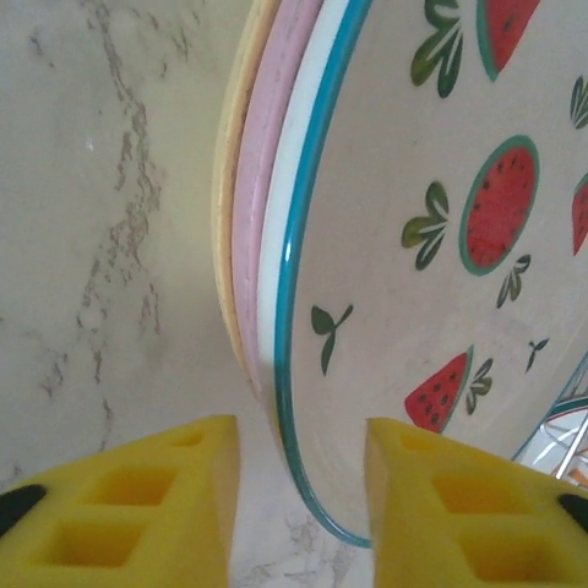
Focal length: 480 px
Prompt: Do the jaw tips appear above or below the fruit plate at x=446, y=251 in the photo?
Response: below

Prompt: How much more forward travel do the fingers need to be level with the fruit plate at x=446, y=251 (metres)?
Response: 0.05

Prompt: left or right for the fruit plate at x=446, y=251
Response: right

